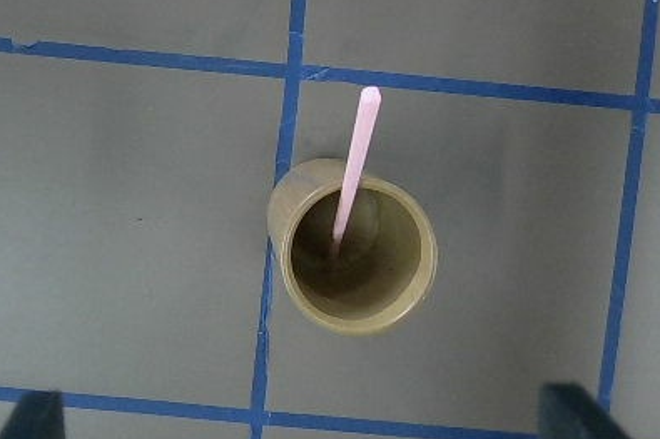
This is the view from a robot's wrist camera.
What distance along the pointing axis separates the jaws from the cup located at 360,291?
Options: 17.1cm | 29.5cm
29.5cm
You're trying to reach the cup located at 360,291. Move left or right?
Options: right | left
right
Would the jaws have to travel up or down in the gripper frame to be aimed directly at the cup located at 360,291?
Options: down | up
down
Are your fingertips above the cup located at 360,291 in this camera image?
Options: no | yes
no
